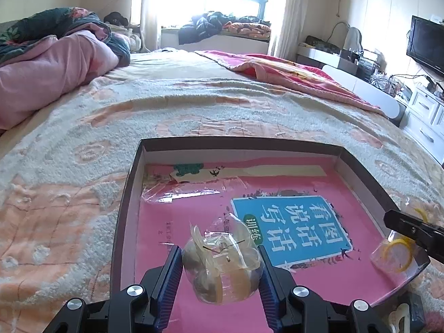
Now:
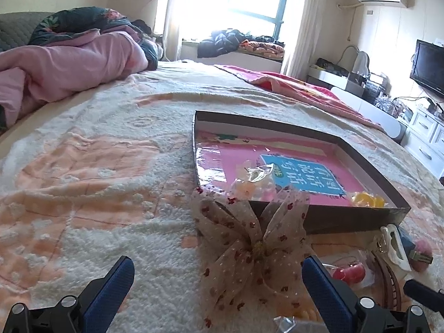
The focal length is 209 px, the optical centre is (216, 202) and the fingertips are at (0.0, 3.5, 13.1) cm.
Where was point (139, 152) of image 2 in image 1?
[75, 215]
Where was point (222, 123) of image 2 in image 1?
[181, 150]
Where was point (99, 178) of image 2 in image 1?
[33, 264]
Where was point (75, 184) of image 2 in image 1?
[9, 283]
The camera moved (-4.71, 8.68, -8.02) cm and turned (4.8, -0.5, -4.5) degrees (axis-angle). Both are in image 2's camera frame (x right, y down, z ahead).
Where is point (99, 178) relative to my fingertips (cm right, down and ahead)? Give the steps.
In image 1: (33, 264)
Lens distortion: too large to triangulate
Estimated depth ≈ 21.9 cm
Right of the camera ≈ -14.0 cm
Down from the camera ≈ -2.8 cm
From the fingertips = (right, down, depth) - fingertips = (-14.0, -2.8, 21.9) - (0.0, 3.5, 13.1) = (-14.0, -6.3, 8.8) cm
Between the fingers? no
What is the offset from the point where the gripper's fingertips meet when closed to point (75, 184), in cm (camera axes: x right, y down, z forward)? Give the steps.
In image 1: (9, 283)
Lens distortion: too large to triangulate
Estimated depth ≈ 18.1 cm
Right of the camera ≈ -14.8 cm
Down from the camera ≈ -1.8 cm
From the fingertips = (right, down, depth) - fingertips = (-14.8, -1.8, 18.1) - (0.0, 3.5, 13.1) = (-14.8, -5.3, 5.0) cm
Between the fingers? no
